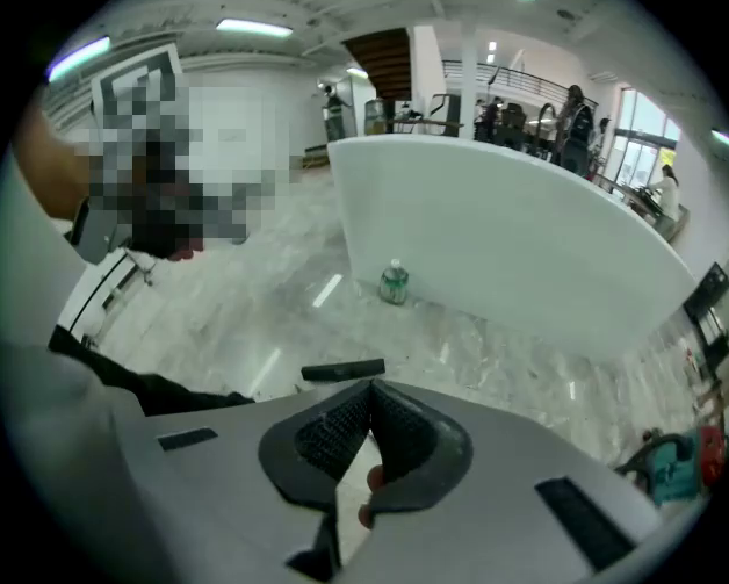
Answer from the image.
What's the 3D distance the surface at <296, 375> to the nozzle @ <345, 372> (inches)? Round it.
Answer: 8 in
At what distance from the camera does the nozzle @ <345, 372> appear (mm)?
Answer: 525 mm
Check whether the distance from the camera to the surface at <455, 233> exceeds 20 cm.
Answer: yes
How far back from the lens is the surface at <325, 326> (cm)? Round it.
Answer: 70 cm
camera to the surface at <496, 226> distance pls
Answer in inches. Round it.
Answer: 16 in
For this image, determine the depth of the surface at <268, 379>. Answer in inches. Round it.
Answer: 22 in
